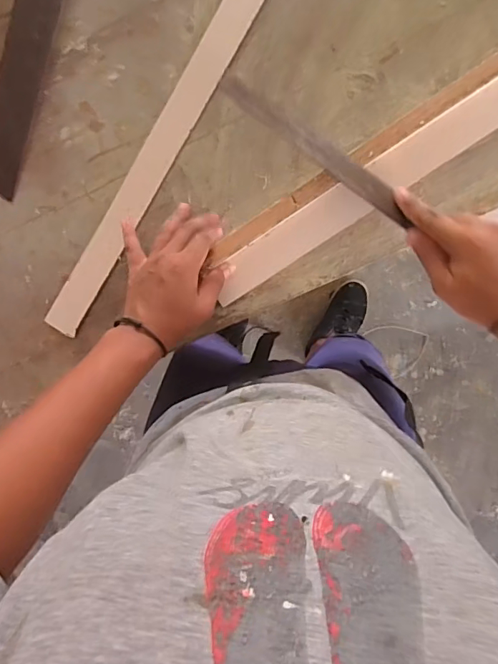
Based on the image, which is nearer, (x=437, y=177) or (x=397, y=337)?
(x=437, y=177)

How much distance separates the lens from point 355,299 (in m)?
1.260

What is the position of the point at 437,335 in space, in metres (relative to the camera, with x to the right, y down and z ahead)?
(0.525, 0.006, 1.302)

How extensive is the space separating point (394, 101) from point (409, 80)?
0.99 inches

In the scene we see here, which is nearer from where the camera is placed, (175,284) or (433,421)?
(175,284)

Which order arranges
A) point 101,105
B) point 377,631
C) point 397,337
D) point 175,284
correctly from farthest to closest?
point 397,337 > point 101,105 > point 175,284 > point 377,631

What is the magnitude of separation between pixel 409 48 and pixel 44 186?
415 millimetres

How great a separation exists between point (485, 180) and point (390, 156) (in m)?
0.103

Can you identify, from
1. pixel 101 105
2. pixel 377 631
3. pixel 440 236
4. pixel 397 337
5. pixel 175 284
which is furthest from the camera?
pixel 397 337

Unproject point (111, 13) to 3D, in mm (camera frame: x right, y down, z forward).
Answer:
(-144, -336, 483)

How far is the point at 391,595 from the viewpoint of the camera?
0.733 feet

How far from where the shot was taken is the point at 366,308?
129.4cm

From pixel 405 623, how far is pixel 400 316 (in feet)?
3.799

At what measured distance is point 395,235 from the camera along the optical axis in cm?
49.5

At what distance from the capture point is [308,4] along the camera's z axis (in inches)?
18.30

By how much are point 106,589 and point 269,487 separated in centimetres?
11.0

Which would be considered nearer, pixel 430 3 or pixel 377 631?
pixel 377 631

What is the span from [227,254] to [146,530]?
0.931 feet

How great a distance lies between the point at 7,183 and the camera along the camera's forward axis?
0.523 m

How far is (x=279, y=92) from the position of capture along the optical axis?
1.566 feet

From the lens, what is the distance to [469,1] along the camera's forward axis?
45.5 centimetres

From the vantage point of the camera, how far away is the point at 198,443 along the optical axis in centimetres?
34.6

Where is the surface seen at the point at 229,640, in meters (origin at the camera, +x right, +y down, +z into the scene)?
(-0.008, 0.125, 0.199)
